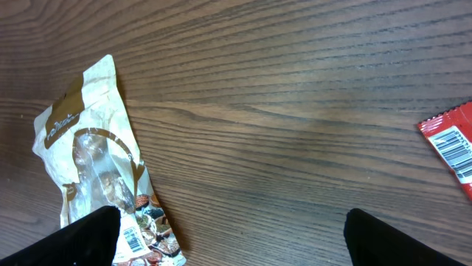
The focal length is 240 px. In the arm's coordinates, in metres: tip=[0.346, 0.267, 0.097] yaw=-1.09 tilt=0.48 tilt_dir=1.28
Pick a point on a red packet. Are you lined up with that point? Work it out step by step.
Red packet: at (446, 129)
Going straight down, the gripper lands at: (280, 163)
Gap right in the picture ≈ 0.104 m
Gap up in the picture ≈ 0.031 m
Picture right, in the arm's axes = (cos(yaw), sin(yaw)) = (cos(-1.09), sin(-1.09)) = (0.462, -0.887)
Picture up, in the arm's axes = (-sin(yaw), cos(yaw)) = (0.887, 0.462)
Move = gap right × picture right + gap up × picture up = 0.104 × (0.462, -0.887) + 0.031 × (0.887, 0.462) = (0.076, -0.078) m
New position = tip + move = (0.346, 0.267) + (0.076, -0.078) = (0.422, 0.189) m
Length of the move = √(0.076² + (-0.078)²) = 0.109 m
Lined up (within 0.02 m)? 0.109 ≥ 0.02, so no
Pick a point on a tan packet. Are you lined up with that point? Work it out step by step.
Tan packet: at (85, 148)
Going straight down, the gripper lands at: (280, 163)
Gap right in the picture ≈ -0.192 m
Gap up in the picture ≈ 0.004 m
Picture right, in the arm's axes = (cos(yaw), sin(yaw)) = (cos(-1.09), sin(-1.09)) = (0.462, -0.887)
Picture up, in the arm's axes = (-sin(yaw), cos(yaw)) = (0.887, 0.462)
Move = gap right × picture right + gap up × picture up = -0.192 × (0.462, -0.887) + 0.004 × (0.887, 0.462) = (-0.085, 0.172) m
New position = tip + move = (0.346, 0.267) + (-0.085, 0.172) = (0.261, 0.439) m
Length of the move = √((-0.085)² + 0.172²) = 0.192 m
Lined up (within 0.02 m)? 0.192 ≥ 0.02, so no
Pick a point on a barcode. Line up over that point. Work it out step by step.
Barcode: at (133, 240)
Going straight down, the gripper lands at: (280, 163)
Gap right in the picture ≈ -0.130 m
Gap up in the picture ≈ -0.079 m
Picture right, in the arm's axes = (cos(yaw), sin(yaw)) = (cos(-1.09), sin(-1.09)) = (0.462, -0.887)
Picture up, in the arm's axes = (-sin(yaw), cos(yaw)) = (0.887, 0.462)
Move = gap right × picture right + gap up × picture up = -0.130 × (0.462, -0.887) + (-0.079) × (0.887, 0.462) = (-0.130, 0.079) m
New position = tip + move = (0.346, 0.267) + (-0.130, 0.079) = (0.216, 0.346) m
Length of the move = √((-0.130)² + 0.079²) = 0.152 m
Lined up already (within 0.02 m)? 0.152 ≥ 0.02, so no
